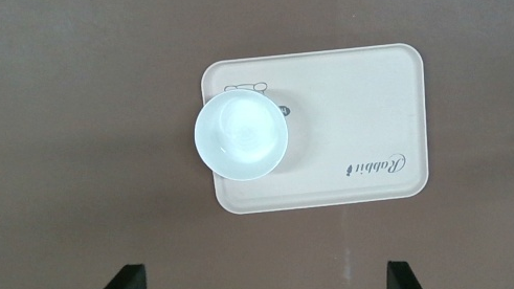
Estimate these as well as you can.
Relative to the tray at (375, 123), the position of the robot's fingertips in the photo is lower.
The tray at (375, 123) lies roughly 43.3 cm from the fingertips.
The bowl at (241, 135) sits 40.2 cm from the gripper's fingertips.
